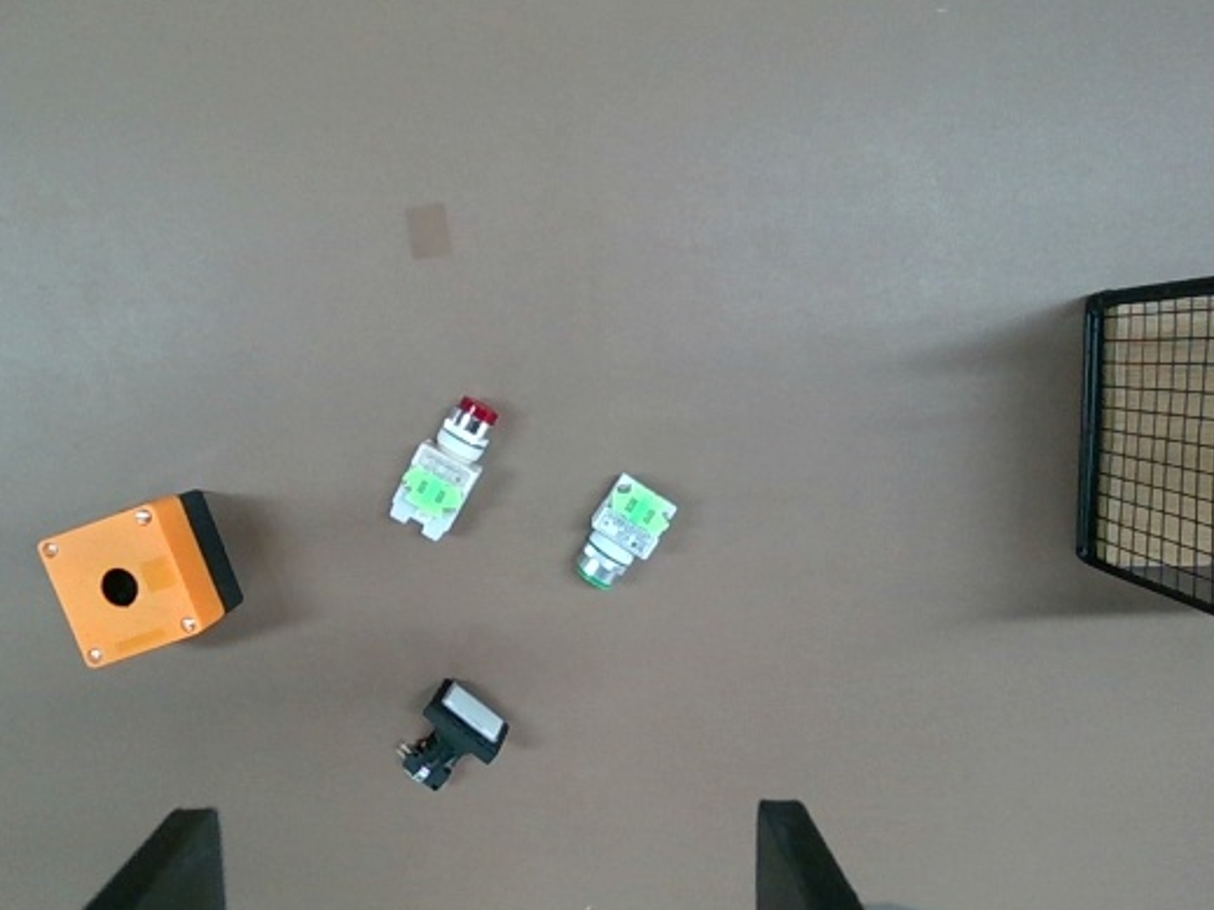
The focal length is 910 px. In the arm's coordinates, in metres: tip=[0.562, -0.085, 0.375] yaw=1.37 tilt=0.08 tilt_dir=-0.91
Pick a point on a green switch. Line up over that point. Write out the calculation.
Green switch: pixel (625, 529)
Where the gripper would land: (567, 492)
Offset right in the picture: about 0.034 m
Offset up in the picture: about -0.018 m
Picture right, in the arm's axes = (cos(yaw), sin(yaw)) = (cos(1.37), sin(1.37)) = (0.199, 0.980)
Picture up, in the arm's axes = (-sin(yaw), cos(yaw)) = (-0.980, 0.199)
Move = offset right * picture right + offset up * picture up = 0.034 * (0.199, 0.980) + (-0.018) * (-0.980, 0.199) = (0.024, 0.030) m
Goal = tip + move = (0.562, -0.085) + (0.024, 0.030) = (0.586, -0.055) m
Distance to move = sqrt(0.024^2 + 0.030^2) = 0.038 m
Lined up to begin with (within 0.02 m)? 0.038 >= 0.02, so no
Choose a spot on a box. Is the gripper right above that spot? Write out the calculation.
Box: pixel (139, 576)
Where the gripper would land: (567, 492)
Offset right in the picture: about -0.235 m
Offset up in the picture: about -0.035 m
Picture right, in the arm's axes = (cos(yaw), sin(yaw)) = (cos(1.37), sin(1.37)) = (0.199, 0.980)
Picture up, in the arm's axes = (-sin(yaw), cos(yaw)) = (-0.980, 0.199)
Move = offset right * picture right + offset up * picture up = -0.235 * (0.199, 0.980) + (-0.035) * (-0.980, 0.199) = (-0.012, -0.237) m
Goal = tip + move = (0.562, -0.085) + (-0.012, -0.237) = (0.550, -0.322) m
Distance to move = sqrt((-0.012)^2 + (-0.237)^2) = 0.237 m
Lined up (within 0.02 m)? 0.237 >= 0.02, so no
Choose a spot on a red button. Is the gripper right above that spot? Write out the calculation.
Red button: pixel (440, 466)
Where the gripper would land: (567, 492)
Offset right in the picture: about -0.071 m
Offset up in the picture: about 0.020 m
Picture right, in the arm's axes = (cos(yaw), sin(yaw)) = (cos(1.37), sin(1.37)) = (0.199, 0.980)
Picture up, in the arm's axes = (-sin(yaw), cos(yaw)) = (-0.980, 0.199)
Move = offset right * picture right + offset up * picture up = -0.071 * (0.199, 0.980) + 0.020 * (-0.980, 0.199) = (-0.034, -0.066) m
Goal = tip + move = (0.562, -0.085) + (-0.034, -0.066) = (0.528, -0.151) m
Distance to move = sqrt((-0.034)^2 + (-0.066)^2) = 0.074 m
Lined up (within 0.02 m)? 0.074 >= 0.02, so no
